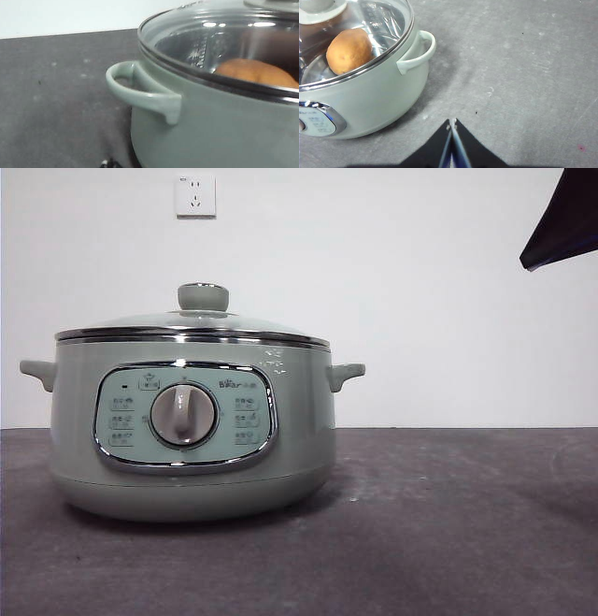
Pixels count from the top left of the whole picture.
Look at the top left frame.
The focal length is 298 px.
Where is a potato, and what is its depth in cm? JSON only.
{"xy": [258, 75], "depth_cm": 28.0}
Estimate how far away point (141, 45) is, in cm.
25.4
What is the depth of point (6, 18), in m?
0.732
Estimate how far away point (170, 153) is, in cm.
23.5
